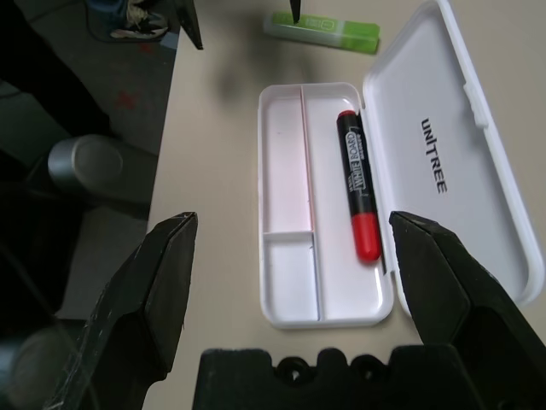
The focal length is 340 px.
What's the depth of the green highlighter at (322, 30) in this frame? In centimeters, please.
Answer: About 31.9 cm.
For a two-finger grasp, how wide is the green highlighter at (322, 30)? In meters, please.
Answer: Maybe 0.029 m.
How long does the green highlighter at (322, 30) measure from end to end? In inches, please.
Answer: 4.4 in.
